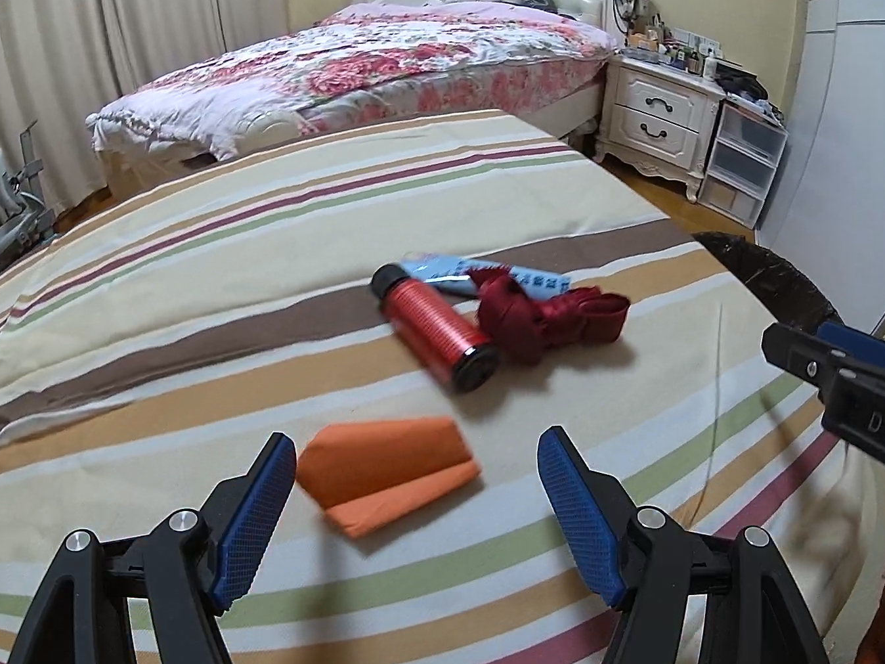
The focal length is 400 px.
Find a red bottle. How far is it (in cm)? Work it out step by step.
Position in the image: (435, 328)
Edges: (411, 348), (450, 305)
Apparent size = sqrt((450 - 411)^2 + (348 - 305)^2) = 58 px
True size ≈ 2.4 cm
Depth = focal length * true size / apparent size = 400 * 2.4 / 58 = 16.6 cm
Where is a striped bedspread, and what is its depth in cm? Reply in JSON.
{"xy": [161, 302], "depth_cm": 21.4}
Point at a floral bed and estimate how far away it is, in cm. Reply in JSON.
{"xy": [411, 52], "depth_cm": 70.1}
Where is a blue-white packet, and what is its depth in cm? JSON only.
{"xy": [444, 270], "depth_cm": 20.3}
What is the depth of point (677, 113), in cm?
124.2
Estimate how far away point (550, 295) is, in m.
0.180
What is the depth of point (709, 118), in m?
1.157
